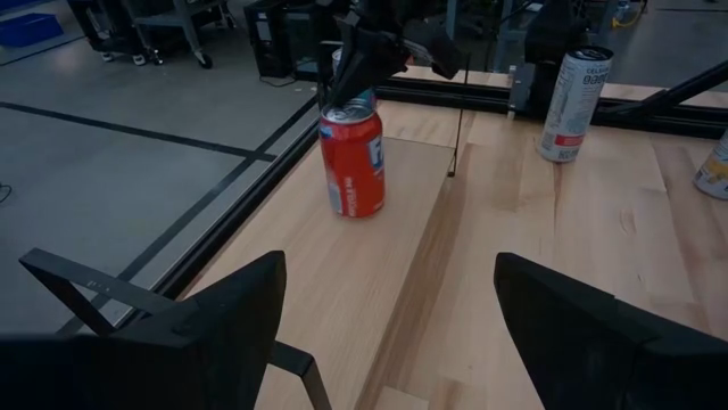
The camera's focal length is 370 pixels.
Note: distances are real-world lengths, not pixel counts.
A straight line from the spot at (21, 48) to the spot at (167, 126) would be 3.49 m long.
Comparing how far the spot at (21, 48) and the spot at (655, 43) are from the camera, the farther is the spot at (21, 48).
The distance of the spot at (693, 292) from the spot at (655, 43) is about 3.97 m.
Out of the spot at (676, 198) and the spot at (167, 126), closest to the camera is the spot at (676, 198).
